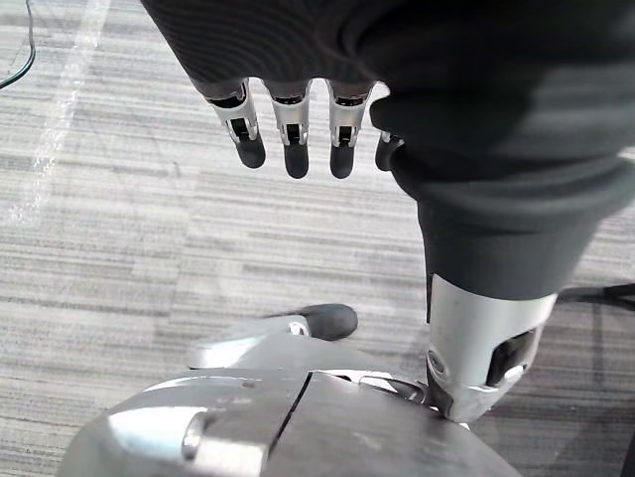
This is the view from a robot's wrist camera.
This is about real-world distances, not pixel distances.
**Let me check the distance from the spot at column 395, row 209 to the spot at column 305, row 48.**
555 millimeters

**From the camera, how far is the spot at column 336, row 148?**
180 millimeters

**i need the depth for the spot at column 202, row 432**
107 millimeters

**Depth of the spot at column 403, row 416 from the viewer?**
131 millimeters

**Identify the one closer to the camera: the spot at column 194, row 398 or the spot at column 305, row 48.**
the spot at column 305, row 48

